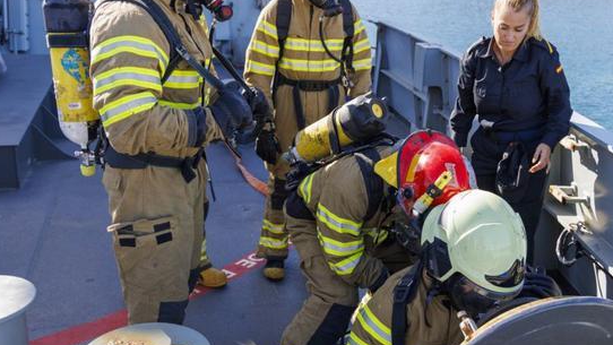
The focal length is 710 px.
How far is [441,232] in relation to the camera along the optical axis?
2.05 meters

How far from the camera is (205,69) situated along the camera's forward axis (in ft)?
8.11

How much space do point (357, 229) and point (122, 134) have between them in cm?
91

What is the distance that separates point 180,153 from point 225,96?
0.85 feet

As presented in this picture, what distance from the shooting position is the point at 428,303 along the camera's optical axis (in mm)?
2148

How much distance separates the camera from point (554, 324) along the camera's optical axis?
1.62 m

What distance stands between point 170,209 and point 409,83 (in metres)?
3.91

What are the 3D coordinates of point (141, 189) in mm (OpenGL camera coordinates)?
(-578, -59, -2490)

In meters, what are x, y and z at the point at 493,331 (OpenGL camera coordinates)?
(0.42, -0.36, -1.60)

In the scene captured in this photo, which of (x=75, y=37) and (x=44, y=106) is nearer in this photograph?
(x=75, y=37)

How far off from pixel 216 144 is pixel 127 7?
12.7 feet

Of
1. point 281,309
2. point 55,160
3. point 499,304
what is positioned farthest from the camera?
point 55,160

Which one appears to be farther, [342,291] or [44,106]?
[44,106]

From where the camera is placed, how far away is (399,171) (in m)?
2.49

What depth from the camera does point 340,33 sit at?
12.1 feet

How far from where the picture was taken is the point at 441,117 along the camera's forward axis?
5304mm

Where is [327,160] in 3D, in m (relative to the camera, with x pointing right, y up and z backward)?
(0.09, 0.05, -2.90)

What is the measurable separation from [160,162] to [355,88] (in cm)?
165

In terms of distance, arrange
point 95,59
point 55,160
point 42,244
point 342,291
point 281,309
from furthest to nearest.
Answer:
point 55,160 > point 42,244 > point 281,309 > point 342,291 > point 95,59

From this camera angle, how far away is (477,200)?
201 centimetres

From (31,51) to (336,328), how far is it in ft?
22.3

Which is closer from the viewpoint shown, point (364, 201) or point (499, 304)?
point (499, 304)

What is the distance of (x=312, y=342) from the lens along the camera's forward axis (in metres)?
2.71
